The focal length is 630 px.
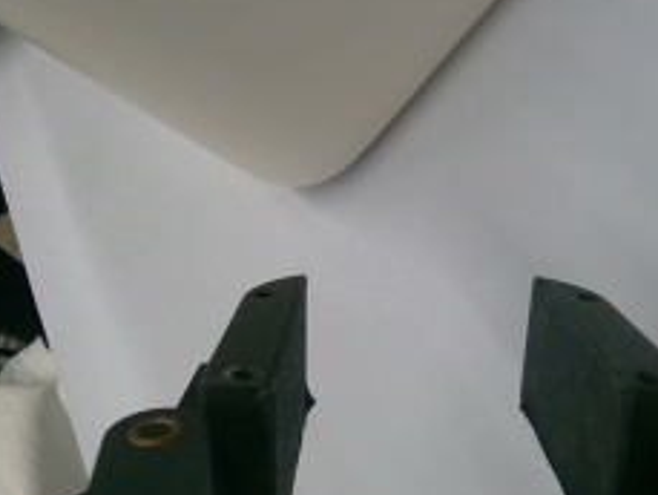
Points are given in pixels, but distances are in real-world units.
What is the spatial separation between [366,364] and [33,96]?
0.331 metres

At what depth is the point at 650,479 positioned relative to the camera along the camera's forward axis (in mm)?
70

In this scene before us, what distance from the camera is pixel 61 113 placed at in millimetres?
390

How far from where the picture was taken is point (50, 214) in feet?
1.176

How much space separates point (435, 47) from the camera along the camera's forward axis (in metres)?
0.209

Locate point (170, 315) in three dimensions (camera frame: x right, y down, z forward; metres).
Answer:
(-0.067, 0.029, 0.269)

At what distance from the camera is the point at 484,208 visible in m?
0.196

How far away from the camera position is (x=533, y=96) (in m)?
0.201

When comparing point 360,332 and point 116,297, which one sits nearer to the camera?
point 360,332

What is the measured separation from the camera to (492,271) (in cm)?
18.9

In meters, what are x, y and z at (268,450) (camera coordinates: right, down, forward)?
(-0.007, 0.024, 0.073)

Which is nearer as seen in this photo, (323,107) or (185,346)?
(323,107)

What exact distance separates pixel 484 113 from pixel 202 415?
0.166 meters

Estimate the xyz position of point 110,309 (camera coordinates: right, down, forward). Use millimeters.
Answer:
(-102, 29, 296)

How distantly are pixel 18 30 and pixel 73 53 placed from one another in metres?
0.013

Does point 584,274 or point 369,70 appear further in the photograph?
point 369,70

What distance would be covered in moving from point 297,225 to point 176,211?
7.5cm

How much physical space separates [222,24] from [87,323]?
7.37 inches

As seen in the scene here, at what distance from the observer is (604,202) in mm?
175

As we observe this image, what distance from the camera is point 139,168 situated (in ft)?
1.053

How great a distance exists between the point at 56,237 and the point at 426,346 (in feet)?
0.780

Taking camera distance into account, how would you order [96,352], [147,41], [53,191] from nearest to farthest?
1. [147,41]
2. [96,352]
3. [53,191]

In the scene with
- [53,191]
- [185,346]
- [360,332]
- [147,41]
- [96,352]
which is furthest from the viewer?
[53,191]
